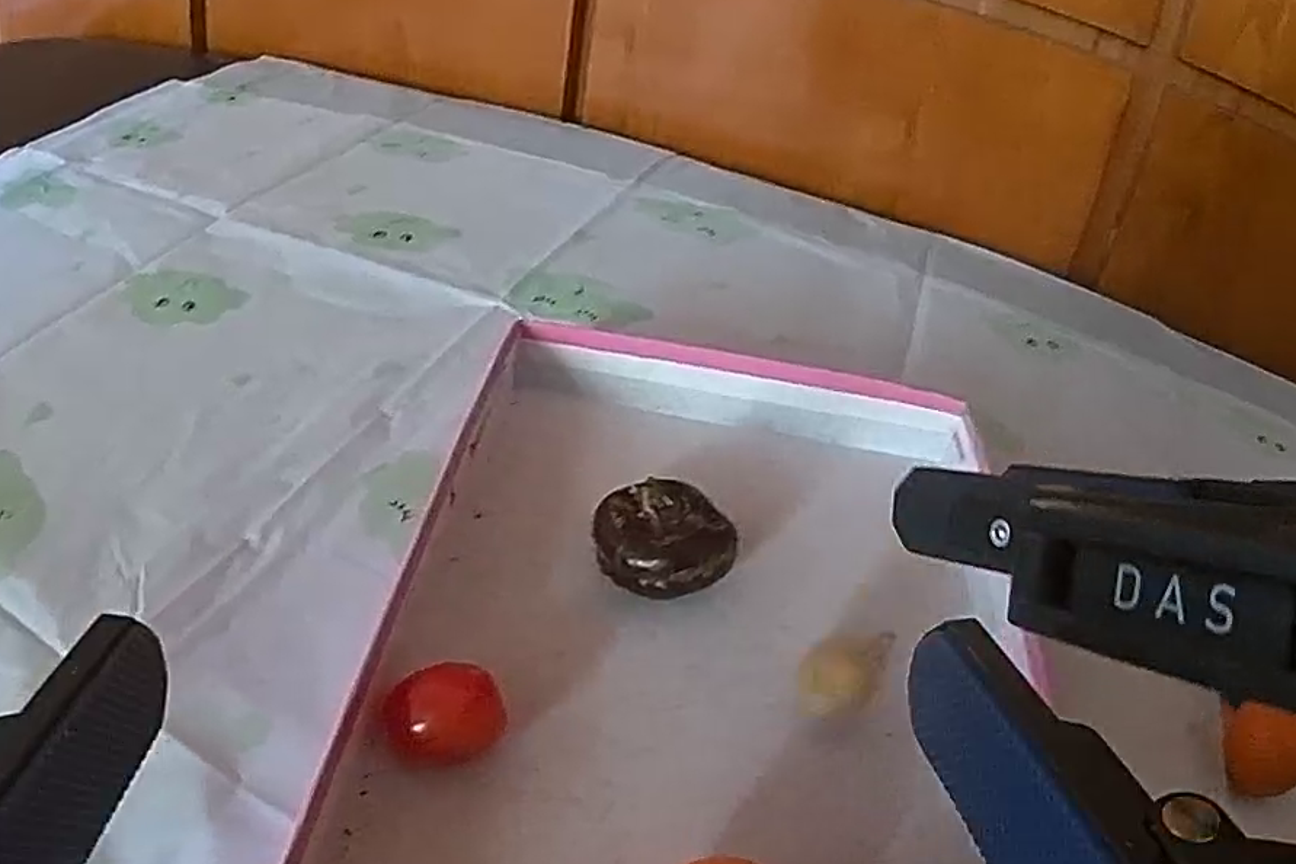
Looking at this photo, what's the depth of the small red tomato seen at (441, 713), in millimetres? Just the number. 211
Planning a pinch grasp on the dark wrinkled fruit: how wide is it, in millimetres? Just the number. 43
Please tell me the depth of the dark wrinkled fruit as seen from the camera. [millimetres] Just the number. 266
